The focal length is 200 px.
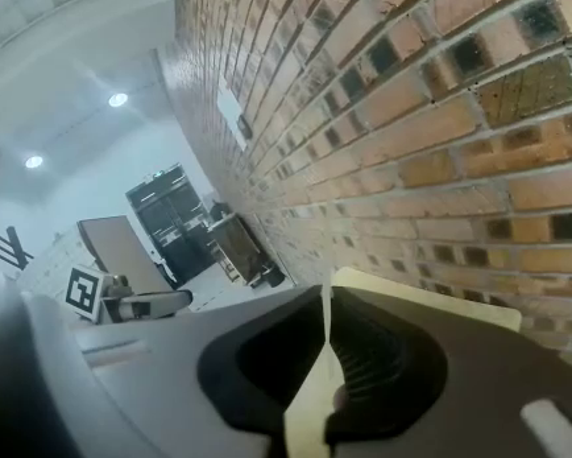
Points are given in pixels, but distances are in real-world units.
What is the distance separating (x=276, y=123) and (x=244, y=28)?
294mm

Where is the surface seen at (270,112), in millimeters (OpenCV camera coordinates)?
(-57, -344, 540)

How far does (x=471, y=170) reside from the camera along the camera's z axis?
18.5 centimetres

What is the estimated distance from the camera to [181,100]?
7.412 ft

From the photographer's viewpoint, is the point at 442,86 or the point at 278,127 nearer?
the point at 442,86

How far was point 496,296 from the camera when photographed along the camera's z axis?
0.252m

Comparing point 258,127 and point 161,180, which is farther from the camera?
point 161,180

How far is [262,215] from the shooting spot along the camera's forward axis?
5.164 ft

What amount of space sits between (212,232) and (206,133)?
1.360 m

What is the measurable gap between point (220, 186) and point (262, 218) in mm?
1782

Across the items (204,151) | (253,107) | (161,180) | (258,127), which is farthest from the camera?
(161,180)

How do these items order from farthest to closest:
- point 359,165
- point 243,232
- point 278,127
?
1. point 243,232
2. point 278,127
3. point 359,165

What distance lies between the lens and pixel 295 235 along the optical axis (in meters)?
1.106

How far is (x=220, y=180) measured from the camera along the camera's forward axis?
8.573ft

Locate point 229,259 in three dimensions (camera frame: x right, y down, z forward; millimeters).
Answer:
(-769, 422, 2806)

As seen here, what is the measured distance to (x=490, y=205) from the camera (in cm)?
18.5

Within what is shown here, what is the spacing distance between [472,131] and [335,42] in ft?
0.835

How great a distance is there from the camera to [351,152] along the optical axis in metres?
0.367

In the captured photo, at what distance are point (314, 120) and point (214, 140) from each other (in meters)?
1.432

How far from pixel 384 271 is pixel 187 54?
5.326 feet

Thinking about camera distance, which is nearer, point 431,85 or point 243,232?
point 431,85

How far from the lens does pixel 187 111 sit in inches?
86.03

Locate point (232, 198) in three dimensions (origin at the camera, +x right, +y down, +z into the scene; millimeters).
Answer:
(-705, -382, 2616)
